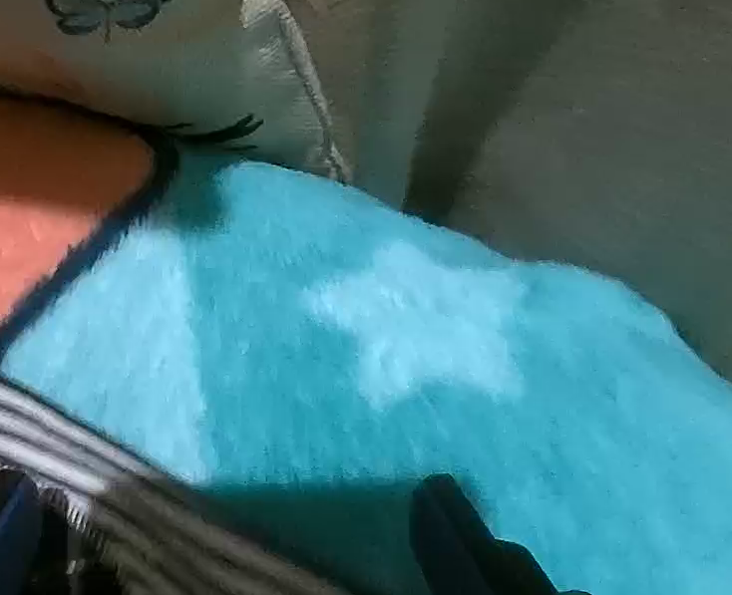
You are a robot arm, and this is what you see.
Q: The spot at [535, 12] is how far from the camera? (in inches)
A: Estimated at 5 in.
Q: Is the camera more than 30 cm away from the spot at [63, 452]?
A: No
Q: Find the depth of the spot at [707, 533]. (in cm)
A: Approximately 14 cm.
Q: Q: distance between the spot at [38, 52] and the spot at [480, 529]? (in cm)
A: Approximately 14 cm.
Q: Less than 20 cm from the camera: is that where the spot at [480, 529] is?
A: Yes
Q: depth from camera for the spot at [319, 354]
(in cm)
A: Its depth is about 14 cm.
